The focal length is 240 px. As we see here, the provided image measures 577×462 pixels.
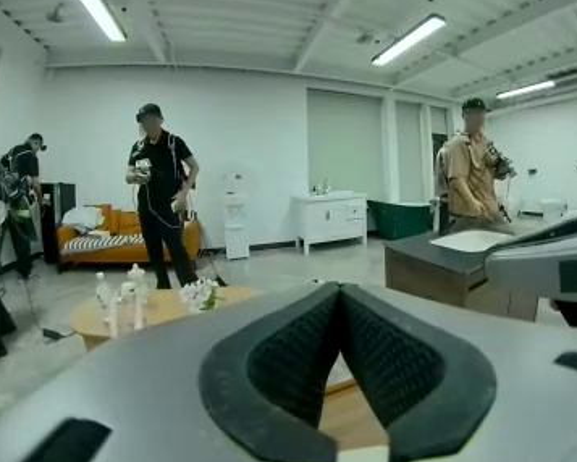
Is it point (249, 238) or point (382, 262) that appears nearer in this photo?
point (382, 262)

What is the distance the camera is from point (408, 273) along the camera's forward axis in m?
0.996

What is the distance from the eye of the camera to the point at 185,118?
3080 mm

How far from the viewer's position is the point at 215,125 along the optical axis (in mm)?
3195

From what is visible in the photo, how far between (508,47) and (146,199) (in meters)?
4.634

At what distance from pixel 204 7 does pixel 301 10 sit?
1031mm

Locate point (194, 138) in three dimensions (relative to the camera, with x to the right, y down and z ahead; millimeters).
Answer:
(-1329, -1218, 3173)

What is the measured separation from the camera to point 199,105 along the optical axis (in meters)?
3.086

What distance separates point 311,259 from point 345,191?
1.385 meters

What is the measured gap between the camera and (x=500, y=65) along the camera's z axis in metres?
2.376

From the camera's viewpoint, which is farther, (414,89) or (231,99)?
(414,89)

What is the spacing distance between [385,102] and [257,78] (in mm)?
2315

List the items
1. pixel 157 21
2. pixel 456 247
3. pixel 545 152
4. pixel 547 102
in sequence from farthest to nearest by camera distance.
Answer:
pixel 545 152, pixel 547 102, pixel 157 21, pixel 456 247

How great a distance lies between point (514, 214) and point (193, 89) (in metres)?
6.564

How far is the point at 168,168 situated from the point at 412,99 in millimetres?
4408

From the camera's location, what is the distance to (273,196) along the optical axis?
11.785ft

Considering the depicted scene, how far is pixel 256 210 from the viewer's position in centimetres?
357.2

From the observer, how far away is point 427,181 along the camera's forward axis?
428.9 cm

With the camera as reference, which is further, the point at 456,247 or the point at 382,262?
the point at 382,262

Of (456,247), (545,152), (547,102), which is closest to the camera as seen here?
(456,247)

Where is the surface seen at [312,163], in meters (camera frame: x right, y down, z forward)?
(0.364, -1.035, 3.688)

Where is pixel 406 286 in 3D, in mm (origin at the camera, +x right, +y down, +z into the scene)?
(508, 266, 1021)

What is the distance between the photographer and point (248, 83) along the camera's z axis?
3.156 m
